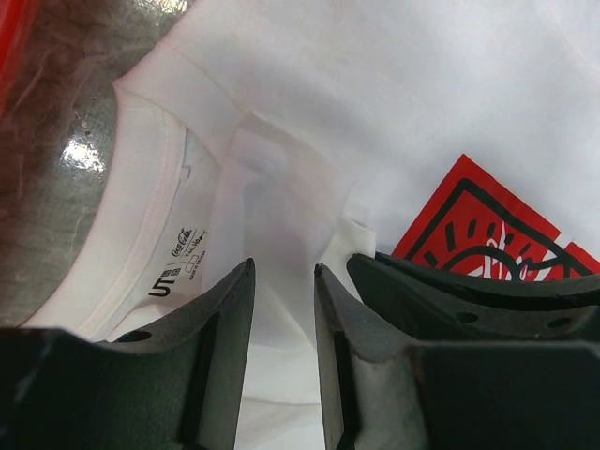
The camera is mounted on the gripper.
Prompt: Which is the more distant of the surface at (x=574, y=327) and the surface at (x=64, y=189)?
Response: That would be the surface at (x=64, y=189).

Prompt: Which is the more distant of the surface at (x=540, y=253) and the surface at (x=306, y=75)?
Response: That would be the surface at (x=540, y=253).

Prompt: Which is the more distant of the surface at (x=276, y=290) and the surface at (x=212, y=351)?
Response: That would be the surface at (x=276, y=290).

Prompt: Can you tell if the surface at (x=111, y=247) is more than 300mm away from the camera? Write 1 for yes and 0 for no.
Response: 0

